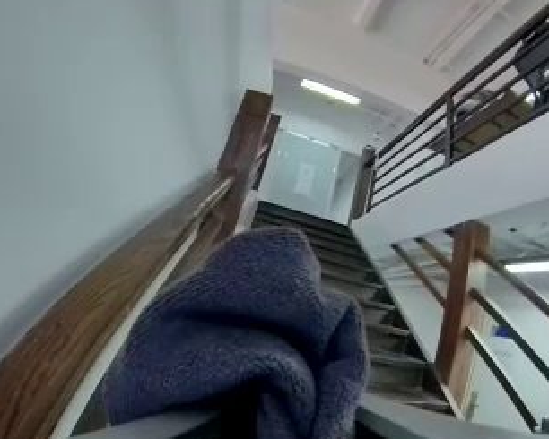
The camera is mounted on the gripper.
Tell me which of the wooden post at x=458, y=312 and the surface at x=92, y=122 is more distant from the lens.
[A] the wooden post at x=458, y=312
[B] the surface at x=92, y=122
[A]
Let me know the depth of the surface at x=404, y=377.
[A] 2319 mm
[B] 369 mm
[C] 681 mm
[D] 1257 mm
[D]
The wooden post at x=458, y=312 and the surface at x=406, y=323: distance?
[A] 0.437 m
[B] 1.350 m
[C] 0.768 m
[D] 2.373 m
[A]
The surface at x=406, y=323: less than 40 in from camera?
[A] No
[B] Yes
[A]
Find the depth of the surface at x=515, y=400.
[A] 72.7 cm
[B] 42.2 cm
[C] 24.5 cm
[A]
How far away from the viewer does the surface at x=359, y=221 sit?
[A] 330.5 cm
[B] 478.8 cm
[A]
